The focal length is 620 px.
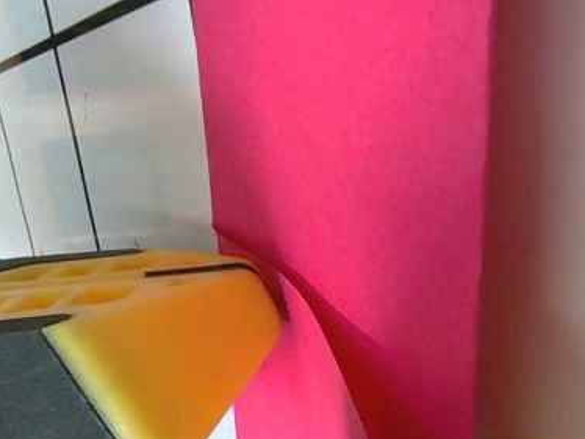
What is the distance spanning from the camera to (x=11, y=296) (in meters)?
0.126

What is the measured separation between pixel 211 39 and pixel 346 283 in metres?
0.060

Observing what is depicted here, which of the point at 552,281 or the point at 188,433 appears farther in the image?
the point at 188,433

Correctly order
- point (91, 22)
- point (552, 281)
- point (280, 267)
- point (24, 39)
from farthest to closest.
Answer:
1. point (24, 39)
2. point (91, 22)
3. point (280, 267)
4. point (552, 281)

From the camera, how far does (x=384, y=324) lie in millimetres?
102

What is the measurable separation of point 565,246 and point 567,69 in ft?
0.072

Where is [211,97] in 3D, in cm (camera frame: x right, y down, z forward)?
(-1.7, -2.6, 13.8)

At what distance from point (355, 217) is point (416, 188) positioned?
0.016 meters

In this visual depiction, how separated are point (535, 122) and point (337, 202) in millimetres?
40

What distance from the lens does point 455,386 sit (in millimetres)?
90

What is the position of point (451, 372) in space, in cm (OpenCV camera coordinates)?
(2.4, 2.3, 9.0)

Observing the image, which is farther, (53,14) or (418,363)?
(53,14)

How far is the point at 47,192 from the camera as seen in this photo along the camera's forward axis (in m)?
0.270

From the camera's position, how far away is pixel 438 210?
3.44 inches

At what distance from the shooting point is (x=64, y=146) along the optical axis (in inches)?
9.27

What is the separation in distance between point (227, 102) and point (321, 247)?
0.040 m

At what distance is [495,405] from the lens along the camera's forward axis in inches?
3.56

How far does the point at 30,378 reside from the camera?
103 millimetres

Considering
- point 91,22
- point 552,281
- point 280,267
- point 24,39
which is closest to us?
point 552,281

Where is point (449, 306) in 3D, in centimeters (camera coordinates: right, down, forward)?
(2.3, 1.3, 8.9)

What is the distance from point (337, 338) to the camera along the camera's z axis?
115 mm

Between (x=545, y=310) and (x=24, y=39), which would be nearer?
(x=545, y=310)

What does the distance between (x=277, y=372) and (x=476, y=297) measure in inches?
2.61
